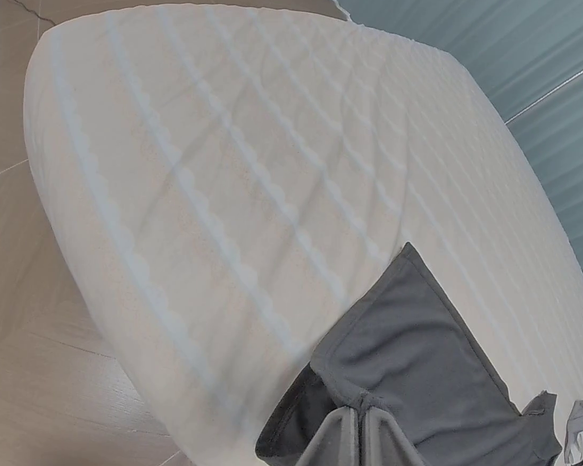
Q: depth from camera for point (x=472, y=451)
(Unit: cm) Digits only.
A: 24.6
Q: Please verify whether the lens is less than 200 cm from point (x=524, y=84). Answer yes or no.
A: Yes.
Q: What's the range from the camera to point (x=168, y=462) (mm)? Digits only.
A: 454
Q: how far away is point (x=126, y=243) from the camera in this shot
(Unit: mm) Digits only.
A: 227
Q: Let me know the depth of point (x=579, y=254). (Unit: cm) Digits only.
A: 104.5
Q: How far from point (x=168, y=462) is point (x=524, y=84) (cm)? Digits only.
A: 205.6
